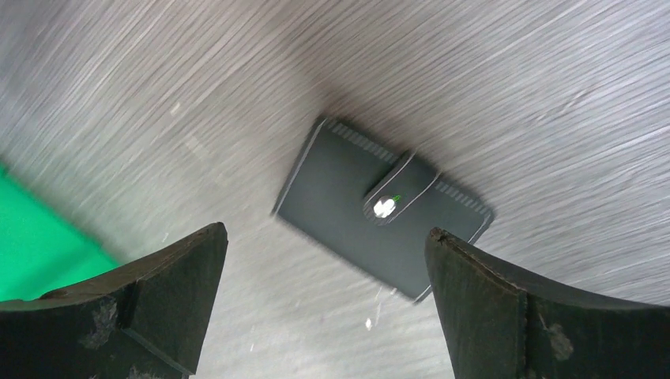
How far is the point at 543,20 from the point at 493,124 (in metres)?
0.047

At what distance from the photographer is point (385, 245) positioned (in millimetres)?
197

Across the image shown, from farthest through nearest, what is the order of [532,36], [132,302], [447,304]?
1. [532,36]
2. [447,304]
3. [132,302]

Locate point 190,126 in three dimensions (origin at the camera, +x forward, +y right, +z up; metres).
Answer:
(0.206, -0.085, 0.041)

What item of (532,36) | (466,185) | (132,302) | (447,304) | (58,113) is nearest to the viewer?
(132,302)

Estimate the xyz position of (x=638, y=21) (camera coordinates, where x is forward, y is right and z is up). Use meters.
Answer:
(0.137, 0.124, 0.070)

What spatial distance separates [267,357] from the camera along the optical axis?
0.292m

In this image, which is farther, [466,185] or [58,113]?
[58,113]

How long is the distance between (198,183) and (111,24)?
0.101m

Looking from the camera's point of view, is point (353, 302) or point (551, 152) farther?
point (353, 302)

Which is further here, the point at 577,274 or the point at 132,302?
the point at 577,274

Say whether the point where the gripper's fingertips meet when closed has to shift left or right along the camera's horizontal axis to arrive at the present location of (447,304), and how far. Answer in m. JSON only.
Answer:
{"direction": "right", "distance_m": 0.045}

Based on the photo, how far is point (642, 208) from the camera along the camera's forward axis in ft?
0.552

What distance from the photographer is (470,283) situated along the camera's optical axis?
10.2 cm

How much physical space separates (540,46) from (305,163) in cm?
12.5

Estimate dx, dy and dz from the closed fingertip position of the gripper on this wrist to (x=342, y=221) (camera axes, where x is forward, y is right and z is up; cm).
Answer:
(5.1, 1.0, 0.2)

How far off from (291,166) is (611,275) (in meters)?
0.190

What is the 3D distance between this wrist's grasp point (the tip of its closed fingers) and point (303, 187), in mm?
58

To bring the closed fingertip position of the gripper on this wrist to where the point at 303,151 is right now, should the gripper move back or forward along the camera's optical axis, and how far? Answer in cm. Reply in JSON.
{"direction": "forward", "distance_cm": 4.4}

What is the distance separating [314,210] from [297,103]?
0.062m

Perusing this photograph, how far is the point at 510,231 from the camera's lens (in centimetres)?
19.0

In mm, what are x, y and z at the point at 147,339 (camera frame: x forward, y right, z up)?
(87, -47, -37)

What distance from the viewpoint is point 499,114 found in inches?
6.47

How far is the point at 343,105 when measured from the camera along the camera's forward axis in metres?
0.180

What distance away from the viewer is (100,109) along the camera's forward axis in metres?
0.216

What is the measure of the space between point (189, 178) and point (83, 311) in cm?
17.0

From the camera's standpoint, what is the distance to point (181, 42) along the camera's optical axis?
18.4 centimetres
